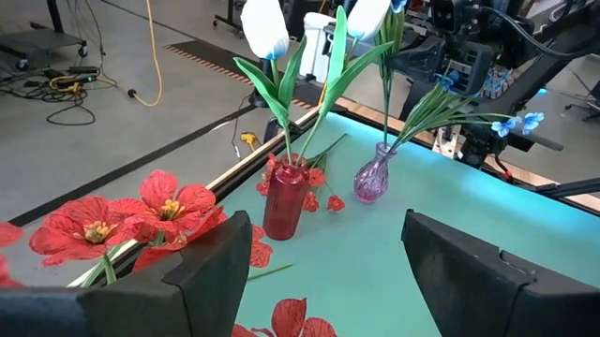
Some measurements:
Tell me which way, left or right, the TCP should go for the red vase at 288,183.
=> My answer: left.
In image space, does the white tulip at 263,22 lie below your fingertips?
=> No.
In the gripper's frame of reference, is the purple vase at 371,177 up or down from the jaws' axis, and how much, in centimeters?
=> Shift 13 centimeters down.
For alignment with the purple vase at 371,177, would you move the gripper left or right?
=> Right.
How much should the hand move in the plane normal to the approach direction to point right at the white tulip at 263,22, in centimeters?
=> The gripper should go 4 centimeters to the left and 8 centimeters up.
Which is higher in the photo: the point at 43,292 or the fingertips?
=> In the photo, the fingertips appear higher than the point at 43,292.
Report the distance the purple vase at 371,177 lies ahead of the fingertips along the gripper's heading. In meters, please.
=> Still 0.40 meters.
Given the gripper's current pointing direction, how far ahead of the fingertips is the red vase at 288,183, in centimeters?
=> 27 centimeters or so.
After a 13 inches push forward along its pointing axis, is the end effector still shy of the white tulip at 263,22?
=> no
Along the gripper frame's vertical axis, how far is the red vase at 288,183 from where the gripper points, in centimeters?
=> In the end effector's frame, the vertical correction needed to align with the red vase at 288,183 is 9 centimeters down.
